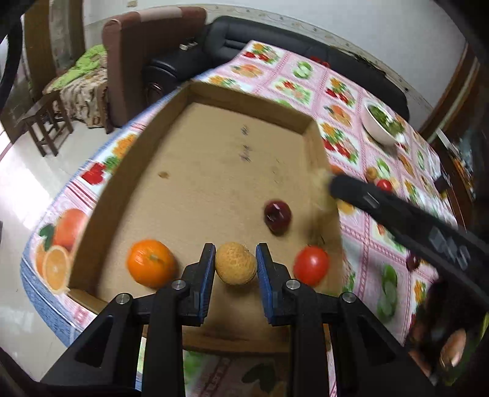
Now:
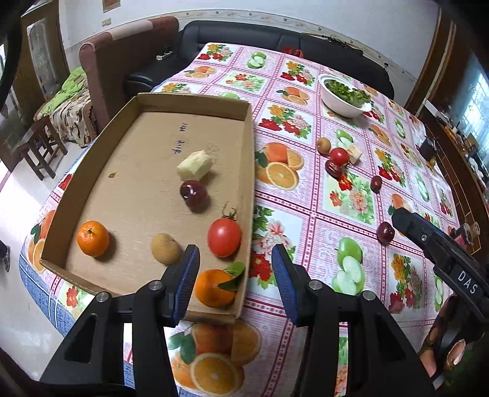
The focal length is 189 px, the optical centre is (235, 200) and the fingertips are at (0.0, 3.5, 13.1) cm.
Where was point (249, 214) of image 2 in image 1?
[338, 244]
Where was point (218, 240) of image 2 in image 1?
[310, 270]
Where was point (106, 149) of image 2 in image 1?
[152, 140]
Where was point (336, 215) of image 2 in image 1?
[381, 244]
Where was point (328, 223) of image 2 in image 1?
[376, 251]
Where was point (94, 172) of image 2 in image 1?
[139, 167]
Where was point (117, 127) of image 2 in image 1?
[166, 114]
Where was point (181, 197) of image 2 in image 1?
[261, 216]
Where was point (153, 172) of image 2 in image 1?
[219, 179]
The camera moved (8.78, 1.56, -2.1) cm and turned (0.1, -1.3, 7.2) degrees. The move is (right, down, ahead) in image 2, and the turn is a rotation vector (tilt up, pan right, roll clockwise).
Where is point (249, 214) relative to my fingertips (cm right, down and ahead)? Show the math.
Same point in image 1: (338, 244)
Lens distortion: too large to triangulate
Depth by eye ≈ 17.0 cm
Right of the camera = (x - centre x) * depth / focal length = (249 - 235) * 17.0 / 189 = 1.3 cm
Down from the camera = (y - centre y) * depth / focal length = (214 - 200) * 17.0 / 189 = 1.3 cm
Offset = (right, down, depth) - fingertips = (1.3, 1.3, 17.0) - (0.0, 3.5, 13.1) = (1.3, -2.2, 3.9) cm
Would the fingertips close on that exact spot? no
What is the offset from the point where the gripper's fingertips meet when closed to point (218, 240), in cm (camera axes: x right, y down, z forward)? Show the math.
Same point in image 1: (310, 270)
Lens distortion: too large to triangulate
Depth by eye ≈ 15.9 cm
Right of the camera ≈ -1.5 cm
Down from the camera ≈ 3.5 cm
Offset = (right, down, depth) - fingertips = (-1.5, 3.5, 15.9) - (0.0, 3.5, 13.1) = (-1.5, 0.0, 2.8) cm
Would the fingertips close on that exact spot? no
